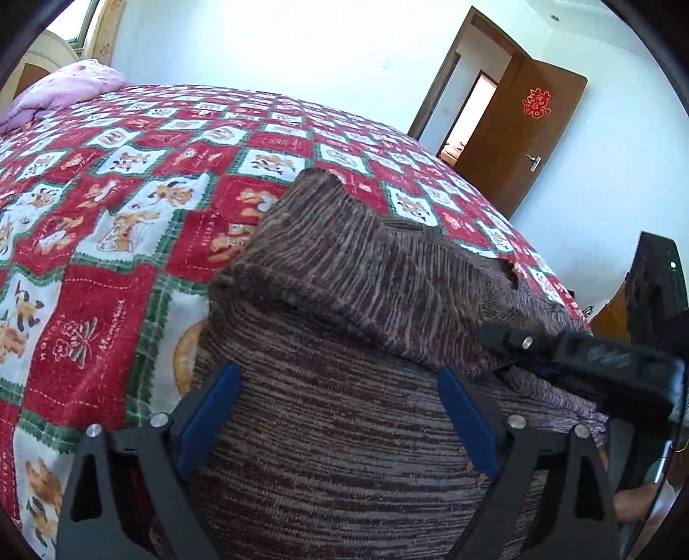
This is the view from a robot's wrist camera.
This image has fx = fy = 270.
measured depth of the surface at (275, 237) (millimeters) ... 156
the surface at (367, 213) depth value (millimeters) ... 228
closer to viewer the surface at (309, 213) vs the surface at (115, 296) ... surface at (115, 296)
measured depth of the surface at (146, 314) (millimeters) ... 97
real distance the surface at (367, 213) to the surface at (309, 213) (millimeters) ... 62
